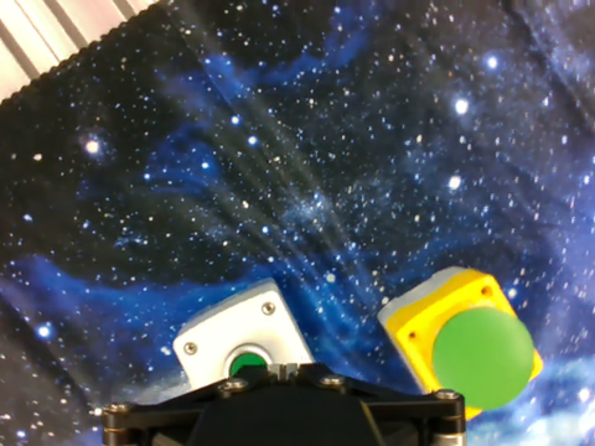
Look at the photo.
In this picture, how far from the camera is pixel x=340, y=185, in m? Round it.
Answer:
Around 0.41 meters.
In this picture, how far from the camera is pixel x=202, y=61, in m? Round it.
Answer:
Around 0.40 meters.
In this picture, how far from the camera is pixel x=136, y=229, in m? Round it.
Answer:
Around 0.40 meters.
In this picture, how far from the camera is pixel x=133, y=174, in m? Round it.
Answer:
Around 0.40 meters.
